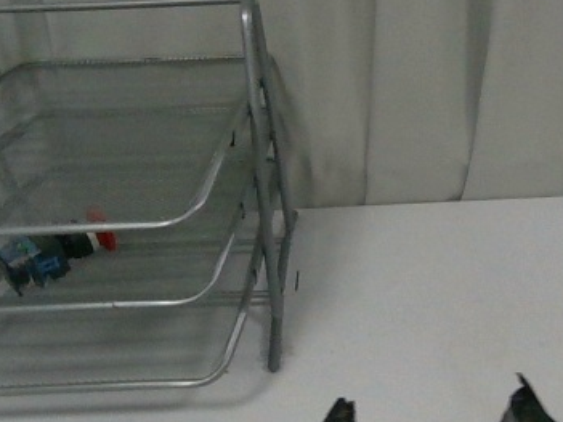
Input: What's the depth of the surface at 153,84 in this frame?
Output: I'd say 0.689 metres.
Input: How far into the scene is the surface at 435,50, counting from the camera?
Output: 0.671 metres or so.
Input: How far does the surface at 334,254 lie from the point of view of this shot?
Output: Somewhere near 0.682 metres.
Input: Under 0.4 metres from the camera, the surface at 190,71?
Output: no
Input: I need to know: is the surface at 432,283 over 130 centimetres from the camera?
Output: no
